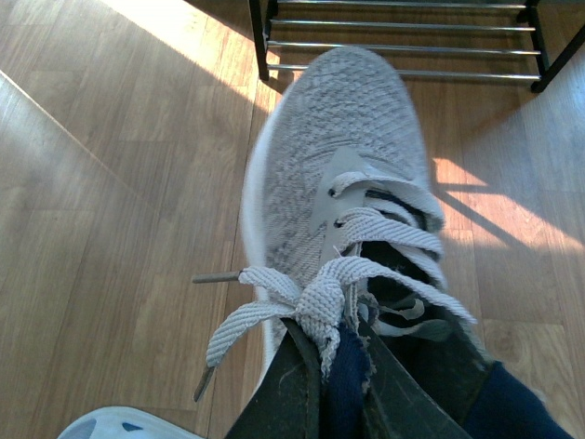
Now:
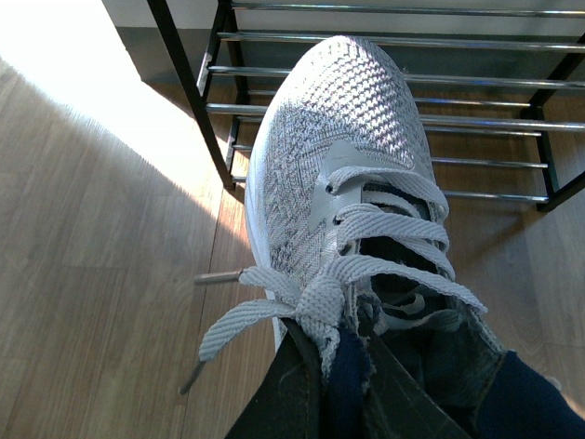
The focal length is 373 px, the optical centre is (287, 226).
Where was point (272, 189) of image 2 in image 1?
moved
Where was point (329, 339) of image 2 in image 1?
on the gripper
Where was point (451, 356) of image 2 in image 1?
moved
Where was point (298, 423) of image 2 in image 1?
on the gripper
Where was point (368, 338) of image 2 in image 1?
on the gripper
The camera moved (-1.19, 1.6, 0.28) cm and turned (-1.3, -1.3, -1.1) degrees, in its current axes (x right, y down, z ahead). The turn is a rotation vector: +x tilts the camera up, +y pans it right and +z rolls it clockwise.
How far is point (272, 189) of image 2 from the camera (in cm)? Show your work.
Same point in image 1: it moved, so can't triangulate
Depth ≈ 15.9 cm
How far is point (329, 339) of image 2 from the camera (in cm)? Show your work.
Same point in image 1: it moves with the camera, so can't triangulate
Depth ≈ 7.5 cm
